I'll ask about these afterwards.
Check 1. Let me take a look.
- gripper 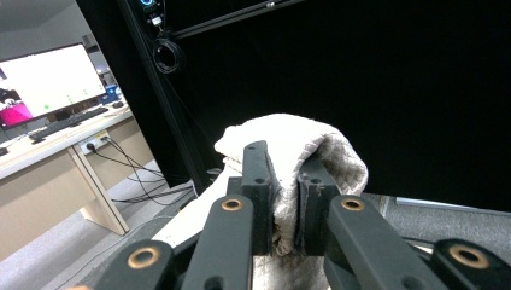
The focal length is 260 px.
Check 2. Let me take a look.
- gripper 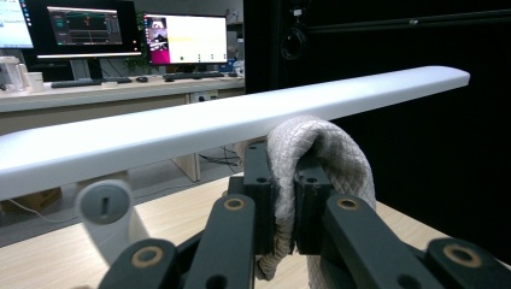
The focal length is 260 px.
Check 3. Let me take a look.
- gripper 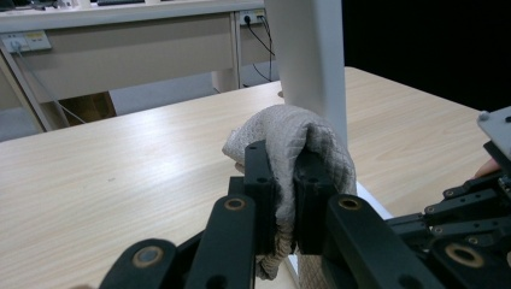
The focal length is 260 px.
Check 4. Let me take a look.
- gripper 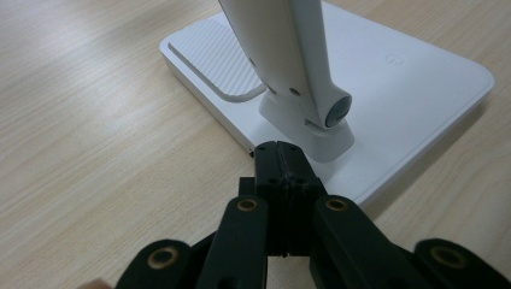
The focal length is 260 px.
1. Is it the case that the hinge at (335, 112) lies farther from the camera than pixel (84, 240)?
no
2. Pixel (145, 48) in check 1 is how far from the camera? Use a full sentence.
The distance from the camera to pixel (145, 48) in check 1 is 1.33 meters.
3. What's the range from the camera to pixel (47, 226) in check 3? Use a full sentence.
The distance between the lens and pixel (47, 226) in check 3 is 0.29 meters.
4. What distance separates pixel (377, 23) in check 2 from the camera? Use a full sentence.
From the look of it, pixel (377, 23) in check 2 is 1.13 meters from the camera.
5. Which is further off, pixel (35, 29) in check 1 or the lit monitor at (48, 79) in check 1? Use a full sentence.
Given pixel (35, 29) in check 1 and the lit monitor at (48, 79) in check 1, the farther one from the lens is pixel (35, 29) in check 1.
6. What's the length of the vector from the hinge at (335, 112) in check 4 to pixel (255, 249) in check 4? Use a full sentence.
Between the hinge at (335, 112) in check 4 and pixel (255, 249) in check 4, the distance is 0.05 meters.
